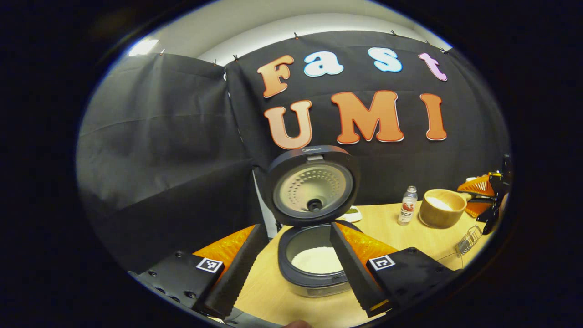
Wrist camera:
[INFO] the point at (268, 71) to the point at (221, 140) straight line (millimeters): 620
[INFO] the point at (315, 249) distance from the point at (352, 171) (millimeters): 289
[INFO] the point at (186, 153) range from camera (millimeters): 576
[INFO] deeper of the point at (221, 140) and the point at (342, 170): point at (221, 140)
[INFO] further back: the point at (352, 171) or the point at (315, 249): point at (315, 249)
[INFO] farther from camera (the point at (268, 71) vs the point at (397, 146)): point at (268, 71)
